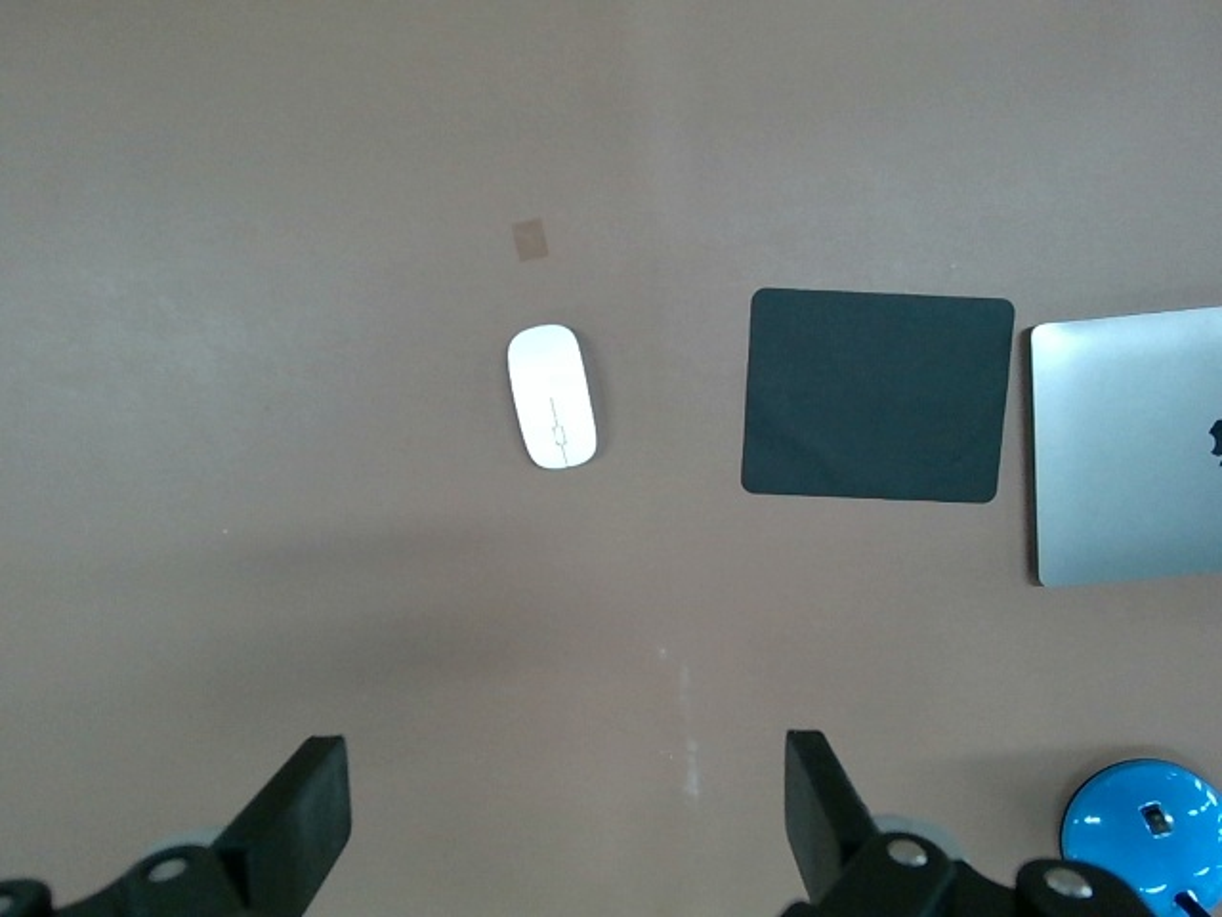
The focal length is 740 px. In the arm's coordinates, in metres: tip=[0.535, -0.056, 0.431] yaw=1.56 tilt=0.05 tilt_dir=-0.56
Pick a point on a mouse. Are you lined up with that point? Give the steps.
Mouse: pixel (548, 383)
Going straight down, the gripper lands at: (619, 470)
Error right in the picture ≈ -0.053 m
Error up in the picture ≈ 0.071 m
Picture right, in the arm's axes = (cos(yaw), sin(yaw)) = (cos(1.56), sin(1.56)) = (0.011, 1.000)
Picture up, in the arm's axes = (-sin(yaw), cos(yaw)) = (-1.000, 0.011)
Move = error right × picture right + error up × picture up = -0.053 × (0.011, 1.000) + 0.071 × (-1.000, 0.011) = (-0.072, -0.052) m
New position = tip + move = (0.535, -0.056) + (-0.072, -0.052) = (0.463, -0.108) m
Distance to move = √((-0.072)² + (-0.052)²) = 0.089 m
Lined up (within 0.02 m)? 0.089 ≥ 0.02, so no
